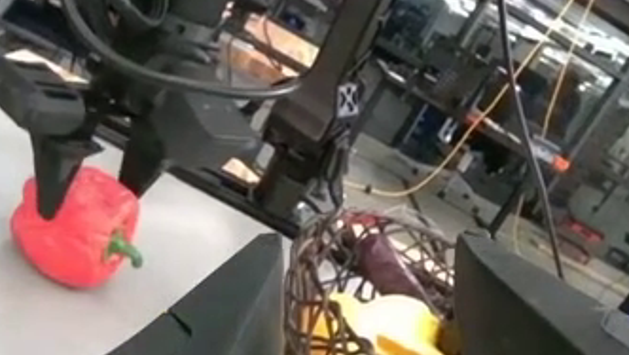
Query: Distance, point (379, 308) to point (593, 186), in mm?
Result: 4736 millimetres
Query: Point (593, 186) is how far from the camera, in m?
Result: 4.708 metres
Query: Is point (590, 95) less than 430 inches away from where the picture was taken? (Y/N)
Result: Y
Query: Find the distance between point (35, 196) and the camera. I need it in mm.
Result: 396 millimetres
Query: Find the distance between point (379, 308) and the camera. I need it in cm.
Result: 46.7 centimetres
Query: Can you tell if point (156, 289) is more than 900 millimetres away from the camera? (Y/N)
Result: N
